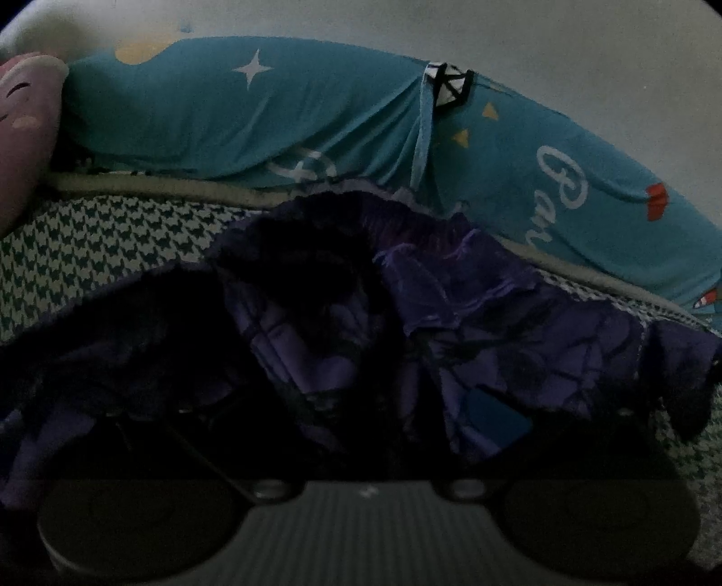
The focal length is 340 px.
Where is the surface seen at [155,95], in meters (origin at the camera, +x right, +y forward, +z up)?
(-0.246, 0.271, 0.245)

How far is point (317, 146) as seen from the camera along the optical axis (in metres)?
0.309

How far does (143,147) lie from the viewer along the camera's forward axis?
300 mm

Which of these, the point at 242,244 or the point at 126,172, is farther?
the point at 126,172

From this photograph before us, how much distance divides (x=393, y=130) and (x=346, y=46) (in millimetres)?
115

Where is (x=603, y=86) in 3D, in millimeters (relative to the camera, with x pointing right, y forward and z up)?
(319, 300, 305)

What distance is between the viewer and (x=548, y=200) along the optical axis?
33.0cm

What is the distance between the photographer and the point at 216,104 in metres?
0.285

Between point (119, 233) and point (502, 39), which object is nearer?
point (119, 233)

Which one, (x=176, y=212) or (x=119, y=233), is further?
(x=176, y=212)

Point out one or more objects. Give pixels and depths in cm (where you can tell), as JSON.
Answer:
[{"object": "checked bed", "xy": [113, 239], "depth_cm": 24.5}, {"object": "purple garment", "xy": [497, 325]}]

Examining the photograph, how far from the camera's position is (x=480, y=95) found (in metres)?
0.287

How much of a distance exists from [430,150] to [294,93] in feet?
0.492

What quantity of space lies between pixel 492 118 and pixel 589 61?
0.209m

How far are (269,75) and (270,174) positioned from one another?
0.359ft

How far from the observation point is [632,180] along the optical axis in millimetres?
312

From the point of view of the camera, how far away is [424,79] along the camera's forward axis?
0.277 m

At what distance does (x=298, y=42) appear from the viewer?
0.273 m
